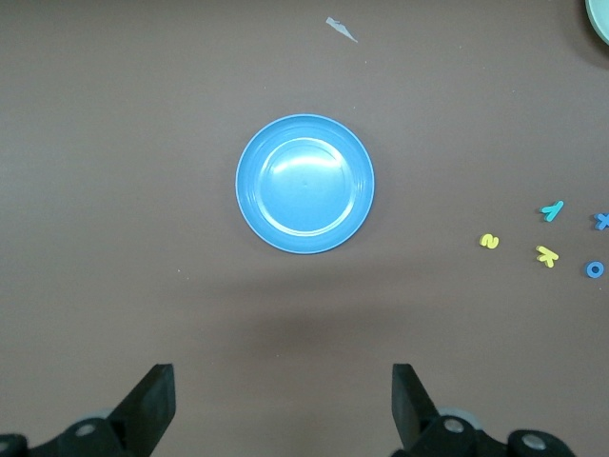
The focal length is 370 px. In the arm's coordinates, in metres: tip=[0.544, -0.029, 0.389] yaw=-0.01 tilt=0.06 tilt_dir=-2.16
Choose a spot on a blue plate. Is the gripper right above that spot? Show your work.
Blue plate: pixel (304, 185)
Spot straight below the gripper: (308, 239)
Error right in the picture ≈ -0.005 m
Error up in the picture ≈ 0.080 m
Picture right, in the arm's axes = (cos(yaw), sin(yaw)) = (cos(-0.01), sin(-0.01)) = (1.000, -0.010)
Picture up, in the arm's axes = (-sin(yaw), cos(yaw)) = (0.010, 1.000)
Move = error right * picture right + error up * picture up = -0.005 * (1.000, -0.010) + 0.080 * (0.010, 1.000) = (-0.004, 0.080) m
New position = tip + move = (0.544, -0.029) + (-0.004, 0.080) = (0.540, 0.051) m
Distance to move = sqrt((-0.004)^2 + 0.080^2) = 0.080 m
Lined up (within 0.02 m)? 0.080 >= 0.02, so no
